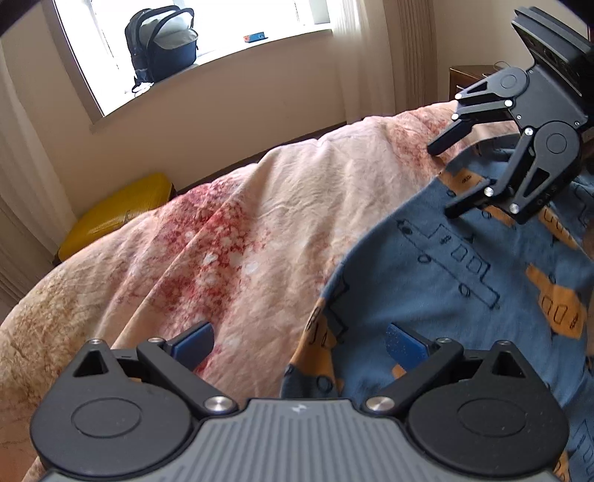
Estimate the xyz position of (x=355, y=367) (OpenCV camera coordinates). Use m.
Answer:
(0.034, 0.069, 0.165)

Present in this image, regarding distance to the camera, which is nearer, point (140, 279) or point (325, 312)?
point (325, 312)

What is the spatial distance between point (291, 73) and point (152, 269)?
1.37 meters

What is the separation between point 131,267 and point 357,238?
0.21 m

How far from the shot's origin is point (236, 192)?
0.865ft

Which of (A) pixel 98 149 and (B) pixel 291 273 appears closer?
(B) pixel 291 273

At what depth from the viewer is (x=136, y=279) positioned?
0.726ft

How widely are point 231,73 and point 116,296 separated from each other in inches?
50.79

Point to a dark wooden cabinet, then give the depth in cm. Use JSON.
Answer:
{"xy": [468, 74], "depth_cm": 70.7}

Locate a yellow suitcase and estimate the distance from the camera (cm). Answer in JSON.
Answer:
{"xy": [111, 215], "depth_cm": 102.8}

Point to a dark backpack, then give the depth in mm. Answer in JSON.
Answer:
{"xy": [163, 45], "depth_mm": 884}

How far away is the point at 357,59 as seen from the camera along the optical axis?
1.15m

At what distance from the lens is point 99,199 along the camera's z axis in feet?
3.82

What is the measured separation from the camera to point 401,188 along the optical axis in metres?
0.25

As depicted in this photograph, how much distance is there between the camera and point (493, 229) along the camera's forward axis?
0.675 ft

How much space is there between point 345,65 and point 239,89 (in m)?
0.57

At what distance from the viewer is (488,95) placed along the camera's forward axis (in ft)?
0.60

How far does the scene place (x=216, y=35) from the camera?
47.60 inches

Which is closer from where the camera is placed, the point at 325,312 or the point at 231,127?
the point at 325,312

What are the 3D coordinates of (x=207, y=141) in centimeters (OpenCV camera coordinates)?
(-49.0, -60.7, 127.2)
